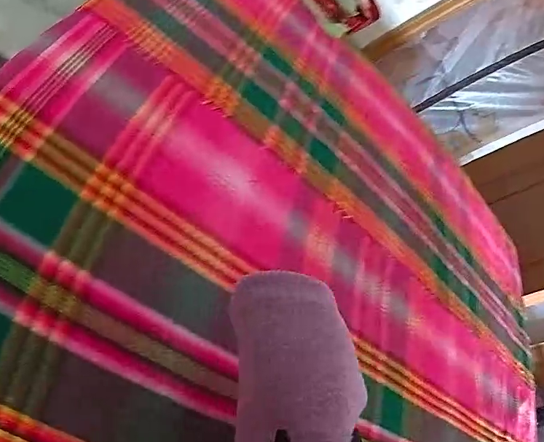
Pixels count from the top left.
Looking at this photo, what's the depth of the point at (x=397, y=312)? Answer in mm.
Around 392 mm
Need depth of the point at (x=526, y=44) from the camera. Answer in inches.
Around 59.6 in
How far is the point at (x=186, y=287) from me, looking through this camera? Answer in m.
Around 0.253 m
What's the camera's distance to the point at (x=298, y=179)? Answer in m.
Around 0.369 m
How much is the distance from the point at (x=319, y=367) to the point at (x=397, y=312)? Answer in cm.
Around 29.2 cm
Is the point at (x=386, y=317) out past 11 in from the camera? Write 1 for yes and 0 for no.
1
